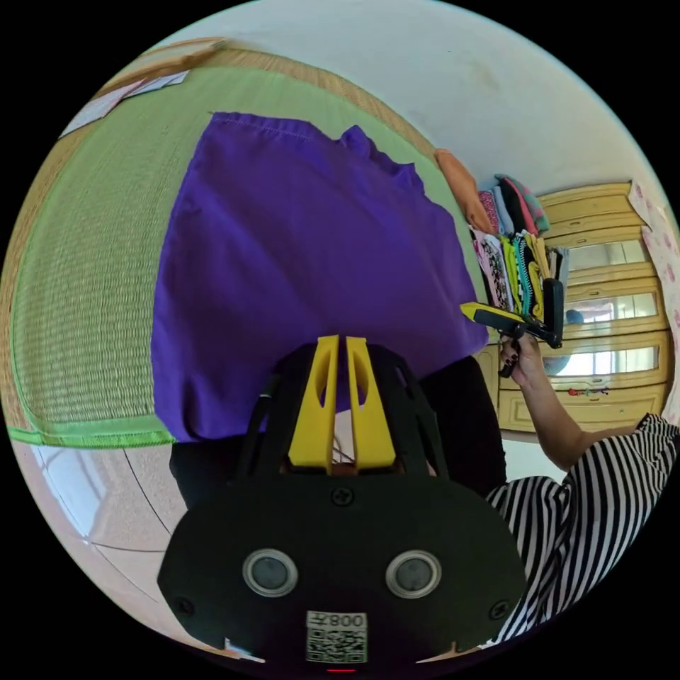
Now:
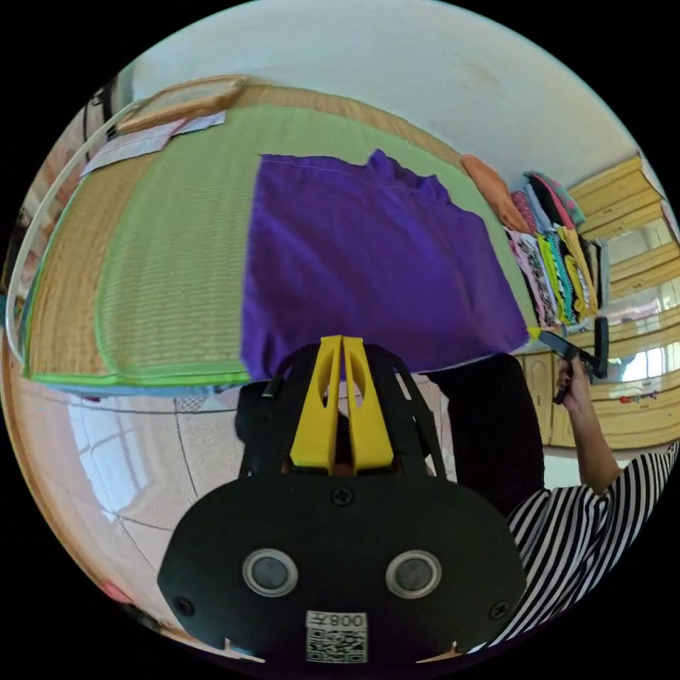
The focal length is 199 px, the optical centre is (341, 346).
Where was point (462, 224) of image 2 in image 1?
[436, 220]
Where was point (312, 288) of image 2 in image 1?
[257, 301]
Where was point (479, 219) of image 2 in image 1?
[448, 215]
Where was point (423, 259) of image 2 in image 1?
[400, 260]
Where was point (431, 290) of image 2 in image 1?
[406, 298]
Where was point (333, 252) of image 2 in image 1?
[290, 246]
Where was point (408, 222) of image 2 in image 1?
[384, 212]
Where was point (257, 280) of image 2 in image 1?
[176, 291]
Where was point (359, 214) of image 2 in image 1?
[326, 196]
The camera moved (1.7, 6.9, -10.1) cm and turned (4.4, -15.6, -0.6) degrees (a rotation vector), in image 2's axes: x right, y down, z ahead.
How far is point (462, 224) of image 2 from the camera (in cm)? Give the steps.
Same point in image 1: (436, 220)
Lens distortion: too large to triangulate
Depth ≈ 57.4 cm
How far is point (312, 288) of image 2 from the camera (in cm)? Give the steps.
Same point in image 1: (257, 301)
Lens distortion: small
With the camera's turn undone = (257, 301) rotated by (-4.4, 15.6, 0.6) degrees = (317, 319)
Disparity in y = 319 − 288 = 31 px
Pixels from centre = 319 − 346 = -27 px
Depth = (focal length × move down − pixels from centre × move ahead) ÷ disparity = (199 × 6.9 − (-27) × (-10.1)) ÷ 31 = (1373.1 − 272.7) ÷ 31 = 1100.4 ÷ 31 = 35.5 cm
